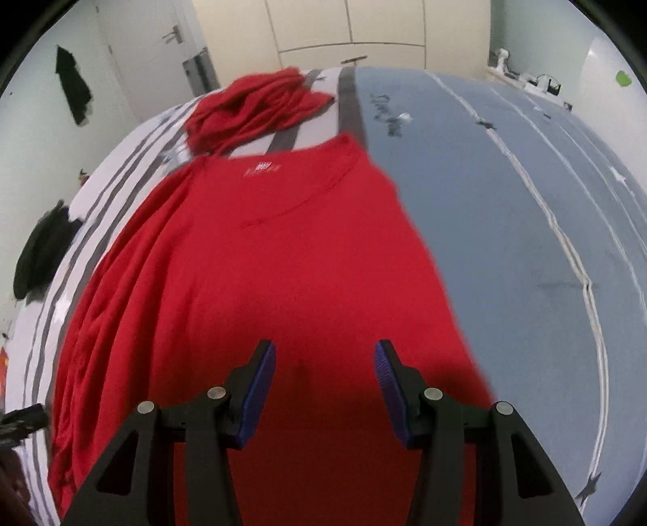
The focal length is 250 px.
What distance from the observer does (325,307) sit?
0.177 metres

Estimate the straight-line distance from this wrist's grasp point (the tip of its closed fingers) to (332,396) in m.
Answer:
0.038

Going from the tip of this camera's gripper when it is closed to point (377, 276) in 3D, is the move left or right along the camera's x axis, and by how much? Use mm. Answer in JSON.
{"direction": "right", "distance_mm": 39}

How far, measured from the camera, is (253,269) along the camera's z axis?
20.3 centimetres

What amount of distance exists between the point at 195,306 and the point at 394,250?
17.2 centimetres

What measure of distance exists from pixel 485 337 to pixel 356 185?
0.599 feet

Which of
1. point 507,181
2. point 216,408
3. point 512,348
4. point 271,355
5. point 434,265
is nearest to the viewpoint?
point 216,408

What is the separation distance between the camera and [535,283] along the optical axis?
16.3 cm

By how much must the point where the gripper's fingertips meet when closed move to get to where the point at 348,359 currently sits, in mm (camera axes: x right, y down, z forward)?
(15, 13, 26)

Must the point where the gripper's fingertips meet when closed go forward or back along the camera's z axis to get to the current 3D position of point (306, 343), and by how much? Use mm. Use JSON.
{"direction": "forward", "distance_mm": 36}

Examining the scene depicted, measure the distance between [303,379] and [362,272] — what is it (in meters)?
0.089

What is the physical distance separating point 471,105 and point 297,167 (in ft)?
1.374

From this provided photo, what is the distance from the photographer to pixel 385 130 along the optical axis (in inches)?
12.31

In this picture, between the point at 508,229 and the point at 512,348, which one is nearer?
the point at 512,348

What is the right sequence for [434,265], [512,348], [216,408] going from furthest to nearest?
[434,265] → [512,348] → [216,408]

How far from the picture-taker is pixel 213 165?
1.036 ft

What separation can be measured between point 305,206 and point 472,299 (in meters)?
0.170

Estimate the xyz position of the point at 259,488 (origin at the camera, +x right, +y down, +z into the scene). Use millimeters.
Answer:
(-40, 129, 114)

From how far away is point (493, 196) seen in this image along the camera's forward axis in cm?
22.1

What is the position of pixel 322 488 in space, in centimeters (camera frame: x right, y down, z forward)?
(0.0, 12.2, 11.2)

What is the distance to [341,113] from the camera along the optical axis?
35.5 cm

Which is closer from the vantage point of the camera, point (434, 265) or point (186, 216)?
point (434, 265)

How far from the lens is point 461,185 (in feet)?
0.770

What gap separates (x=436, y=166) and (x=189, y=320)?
12.17 inches

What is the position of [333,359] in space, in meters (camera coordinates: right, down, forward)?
(0.007, 0.050, 0.157)

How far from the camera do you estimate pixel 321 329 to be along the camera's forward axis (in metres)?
0.169

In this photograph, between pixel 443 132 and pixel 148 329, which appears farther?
pixel 443 132
